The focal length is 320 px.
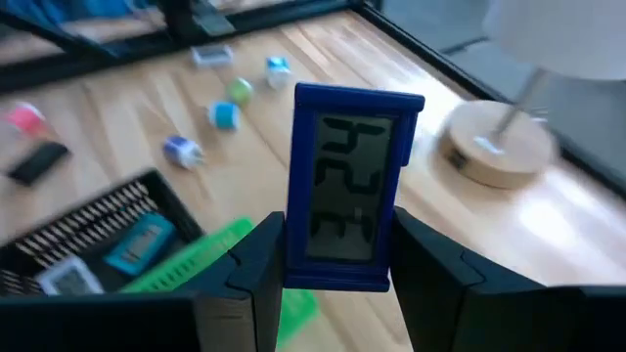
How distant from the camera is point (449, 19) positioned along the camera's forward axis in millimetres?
2289

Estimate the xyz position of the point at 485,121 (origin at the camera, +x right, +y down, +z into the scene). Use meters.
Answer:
(0.242, -0.073, 0.440)

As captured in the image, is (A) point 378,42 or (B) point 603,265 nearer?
(B) point 603,265

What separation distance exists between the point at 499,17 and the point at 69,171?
51.2 centimetres

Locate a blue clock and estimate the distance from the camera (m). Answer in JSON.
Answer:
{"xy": [343, 212], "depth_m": 0.097}

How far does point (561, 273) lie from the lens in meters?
0.342

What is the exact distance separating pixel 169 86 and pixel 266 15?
26.0 centimetres

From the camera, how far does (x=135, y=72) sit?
0.529 metres

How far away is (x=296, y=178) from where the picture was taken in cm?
9.4

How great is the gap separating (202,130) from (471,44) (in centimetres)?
215.7

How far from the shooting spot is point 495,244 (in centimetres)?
36.1

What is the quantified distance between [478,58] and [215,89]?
1936 millimetres

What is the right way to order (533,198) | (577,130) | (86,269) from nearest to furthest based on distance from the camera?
(86,269), (533,198), (577,130)

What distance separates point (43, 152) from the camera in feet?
1.296

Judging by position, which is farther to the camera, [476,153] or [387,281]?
[476,153]

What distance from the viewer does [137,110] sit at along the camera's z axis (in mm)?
473

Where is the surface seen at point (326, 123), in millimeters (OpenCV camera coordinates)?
(4, -14, 91)

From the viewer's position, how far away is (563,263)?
0.350 m
